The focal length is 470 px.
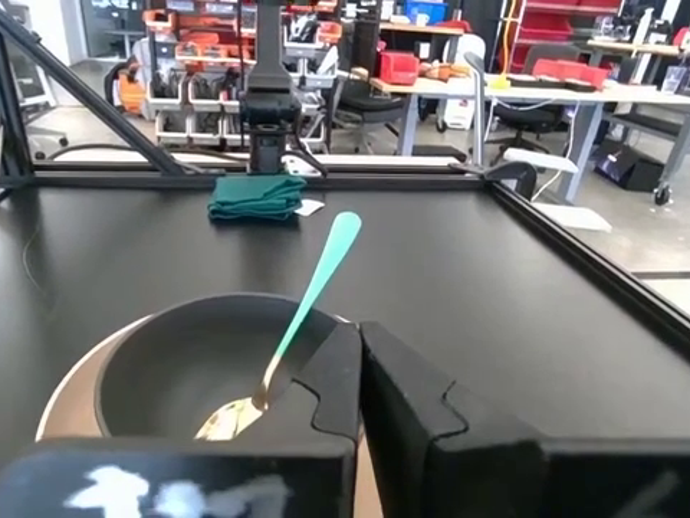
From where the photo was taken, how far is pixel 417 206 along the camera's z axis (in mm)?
690

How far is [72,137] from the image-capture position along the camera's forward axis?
306.6cm

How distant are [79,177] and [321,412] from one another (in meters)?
0.712

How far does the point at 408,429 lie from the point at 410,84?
2.420 m

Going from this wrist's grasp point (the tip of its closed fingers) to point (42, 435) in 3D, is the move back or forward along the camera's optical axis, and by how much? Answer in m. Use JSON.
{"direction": "forward", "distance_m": 0.118}

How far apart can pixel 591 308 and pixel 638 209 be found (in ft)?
10.397

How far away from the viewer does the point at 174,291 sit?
0.442 metres

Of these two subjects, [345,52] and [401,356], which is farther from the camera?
[345,52]

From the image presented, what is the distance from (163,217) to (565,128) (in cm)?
374.5

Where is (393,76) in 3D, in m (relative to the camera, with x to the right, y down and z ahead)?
(0.231, -0.890, 2.275)

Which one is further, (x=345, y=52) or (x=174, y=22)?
(x=345, y=52)

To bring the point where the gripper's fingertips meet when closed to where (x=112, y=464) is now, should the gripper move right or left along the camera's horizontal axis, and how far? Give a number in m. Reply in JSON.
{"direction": "left", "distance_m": 0.019}

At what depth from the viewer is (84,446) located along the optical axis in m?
0.032

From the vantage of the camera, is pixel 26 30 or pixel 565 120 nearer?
pixel 26 30

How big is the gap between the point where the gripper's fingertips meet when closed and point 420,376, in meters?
0.035

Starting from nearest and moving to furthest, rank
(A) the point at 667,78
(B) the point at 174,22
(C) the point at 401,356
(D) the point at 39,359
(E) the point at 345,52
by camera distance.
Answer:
(C) the point at 401,356, (D) the point at 39,359, (B) the point at 174,22, (E) the point at 345,52, (A) the point at 667,78

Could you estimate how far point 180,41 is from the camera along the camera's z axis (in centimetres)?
202.3

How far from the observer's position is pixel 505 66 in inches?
144.63

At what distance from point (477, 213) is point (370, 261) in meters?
0.235

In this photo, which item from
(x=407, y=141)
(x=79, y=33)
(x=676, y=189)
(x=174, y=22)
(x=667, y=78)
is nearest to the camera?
(x=174, y=22)

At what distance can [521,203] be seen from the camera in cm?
70.2

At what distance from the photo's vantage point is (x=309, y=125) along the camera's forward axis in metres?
2.212

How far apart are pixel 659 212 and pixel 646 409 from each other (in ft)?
10.914

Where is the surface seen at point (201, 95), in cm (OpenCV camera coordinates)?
(-66.2, -75.3, 207.9)

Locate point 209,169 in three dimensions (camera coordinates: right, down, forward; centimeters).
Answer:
(-21.3, -14.0, 70.6)

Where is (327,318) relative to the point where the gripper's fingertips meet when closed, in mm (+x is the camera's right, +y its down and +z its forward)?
(-14, 20, 188)

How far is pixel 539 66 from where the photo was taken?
2877mm
